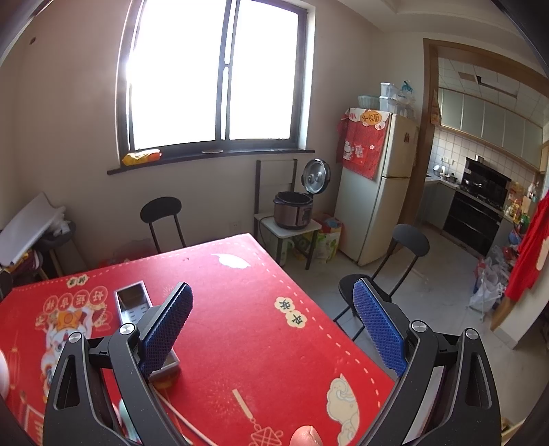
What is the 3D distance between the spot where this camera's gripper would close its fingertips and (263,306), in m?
0.43

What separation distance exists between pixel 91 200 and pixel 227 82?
1.20m

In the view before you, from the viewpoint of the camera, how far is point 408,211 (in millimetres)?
1795

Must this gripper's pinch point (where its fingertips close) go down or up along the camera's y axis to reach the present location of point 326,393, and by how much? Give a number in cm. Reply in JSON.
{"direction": "down", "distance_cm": 29.4}

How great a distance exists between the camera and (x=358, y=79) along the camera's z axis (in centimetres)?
155.1

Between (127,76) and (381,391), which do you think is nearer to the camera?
(381,391)

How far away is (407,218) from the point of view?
1835 millimetres

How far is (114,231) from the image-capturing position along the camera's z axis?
113.2 cm

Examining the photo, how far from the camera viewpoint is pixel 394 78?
141.0 centimetres

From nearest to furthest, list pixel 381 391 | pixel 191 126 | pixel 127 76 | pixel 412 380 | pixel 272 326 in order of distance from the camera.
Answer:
pixel 412 380 < pixel 381 391 < pixel 272 326 < pixel 127 76 < pixel 191 126

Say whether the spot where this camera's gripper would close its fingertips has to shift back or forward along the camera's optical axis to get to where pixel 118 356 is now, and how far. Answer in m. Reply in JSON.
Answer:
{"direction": "back", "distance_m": 0.079}

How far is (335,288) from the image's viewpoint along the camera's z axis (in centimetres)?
159.4

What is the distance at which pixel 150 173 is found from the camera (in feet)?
3.72

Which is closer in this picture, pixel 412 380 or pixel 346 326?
pixel 412 380

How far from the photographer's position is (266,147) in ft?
5.39

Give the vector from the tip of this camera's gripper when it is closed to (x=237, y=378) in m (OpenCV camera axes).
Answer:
(-0.068, 0.267, 0.219)

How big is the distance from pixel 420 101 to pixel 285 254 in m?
1.84

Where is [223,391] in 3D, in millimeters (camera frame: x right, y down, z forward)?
(-91, 319, 317)

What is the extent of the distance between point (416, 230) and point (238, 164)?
3.934 feet

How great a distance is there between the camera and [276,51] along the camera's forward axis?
126.2 cm

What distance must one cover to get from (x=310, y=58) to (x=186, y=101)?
41.65 inches

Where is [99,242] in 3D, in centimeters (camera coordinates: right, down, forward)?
(-115.2, 9.3, 108.5)

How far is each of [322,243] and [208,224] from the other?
3.124ft

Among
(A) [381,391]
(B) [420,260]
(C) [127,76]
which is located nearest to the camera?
(A) [381,391]

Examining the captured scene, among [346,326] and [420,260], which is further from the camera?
[420,260]

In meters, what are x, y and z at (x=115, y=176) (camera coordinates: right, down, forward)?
(-0.947, -0.317, 1.012)

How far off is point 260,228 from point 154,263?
3.717 feet
